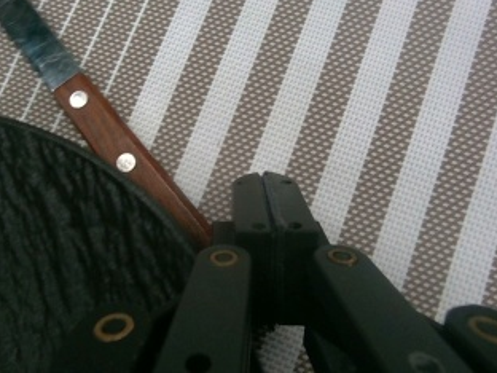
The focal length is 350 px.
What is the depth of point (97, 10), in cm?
12.7
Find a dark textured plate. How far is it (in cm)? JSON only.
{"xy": [34, 241], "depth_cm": 10.1}
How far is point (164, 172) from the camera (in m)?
0.11
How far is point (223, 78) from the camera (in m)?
0.12
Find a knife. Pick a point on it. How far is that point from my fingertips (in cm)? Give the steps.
Where the fingertips would meet: at (255, 208), depth: about 11.2 cm
Knife: at (113, 141), depth: about 10.9 cm
Ahead = object depth - fingertip depth = 10.9 - 11.2 = -0.3 cm
Right of the fingertips: about -4.5 cm
Down from the fingertips: about -2.1 cm
Total distance = sqrt(ahead^2 + right^2 + down^2) = sqrt((-0.3)^2 + (-4.5)^2 + (-2.1)^2) = 5.0 cm
